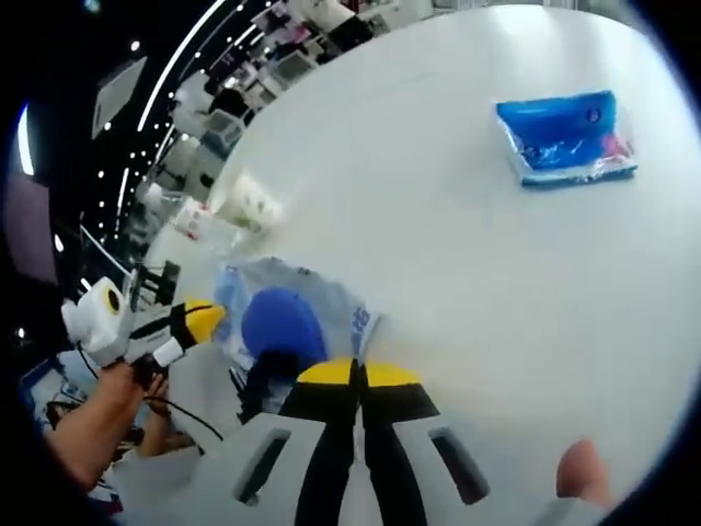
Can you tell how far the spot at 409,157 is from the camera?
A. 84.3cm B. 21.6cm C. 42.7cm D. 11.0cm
B. 21.6cm

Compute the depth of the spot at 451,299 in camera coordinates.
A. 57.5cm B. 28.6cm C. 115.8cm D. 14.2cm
D. 14.2cm

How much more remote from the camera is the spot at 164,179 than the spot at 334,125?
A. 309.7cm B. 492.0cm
A. 309.7cm

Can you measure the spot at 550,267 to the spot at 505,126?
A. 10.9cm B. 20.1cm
A. 10.9cm

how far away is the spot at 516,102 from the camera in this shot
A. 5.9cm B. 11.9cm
B. 11.9cm

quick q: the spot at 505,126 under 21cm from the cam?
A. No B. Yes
B. Yes

